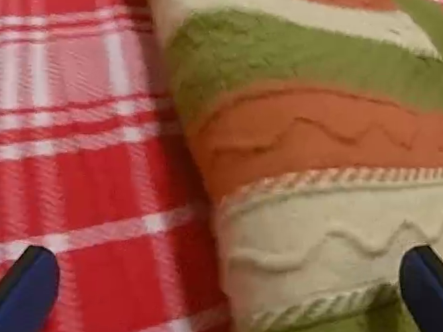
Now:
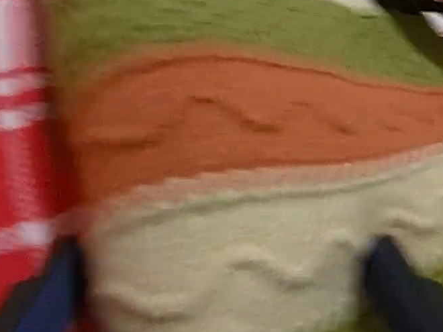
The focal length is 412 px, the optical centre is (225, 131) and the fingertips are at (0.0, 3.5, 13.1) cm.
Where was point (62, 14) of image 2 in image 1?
[182, 51]
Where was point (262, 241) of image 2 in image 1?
[348, 219]
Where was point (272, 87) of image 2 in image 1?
[353, 113]
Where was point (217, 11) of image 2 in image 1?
[308, 54]
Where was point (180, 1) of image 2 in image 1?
[279, 45]
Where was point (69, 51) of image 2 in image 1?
[195, 80]
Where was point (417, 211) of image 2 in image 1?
out of view
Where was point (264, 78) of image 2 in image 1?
[346, 106]
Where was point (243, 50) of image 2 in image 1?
[330, 85]
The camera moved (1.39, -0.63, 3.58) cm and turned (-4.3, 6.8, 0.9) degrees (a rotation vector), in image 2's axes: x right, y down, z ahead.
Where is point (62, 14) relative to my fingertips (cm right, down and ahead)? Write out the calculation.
In image 1: (182, 51)
Lens distortion: too large to triangulate
Depth by eye ≈ 12.3 cm
Right of the camera ≈ -5.3 cm
Down from the camera ≈ -3.8 cm
From the fingertips = (right, down, depth) − fingertips = (-5.3, -3.8, 12.3) − (0.0, 3.5, 13.1) = (-5.3, -7.3, -0.8) cm
Would the fingertips close on that exact spot? no
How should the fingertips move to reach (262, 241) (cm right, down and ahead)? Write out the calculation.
In image 1: (348, 219)
Lens distortion: small
Corrected for the turn = (348, 219) rotated by (4.3, -6.8, -0.9) degrees = (296, 184)
Disparity in y = 184 − 241 = -57 px
Pixels from centre = 184 − 131 = 53 px
Depth = (focal length × move down − pixels from centre × move ahead) / disparity = (412 × (-0.63) − 53 × 3.58) / (-57) = (-259.56 − 189.74) / (-57) = -449.3 / (-57) = 7.9 cm
Right of the camera = (x − centre x) × depth / focal length = (262 − 225) × 7.9 / 412 = 0.7 cm
Down from the camera = (y − centre y) × depth / focal length = (241 − 131) × 7.9 / 412 = 2.1 cm
From the fingertips = (right, down, depth) − fingertips = (0.7, 2.1, 7.9) − (0.0, 3.5, 13.1) = (0.7, -1.4, -5.2) cm
Would the fingertips close on that exact spot? no
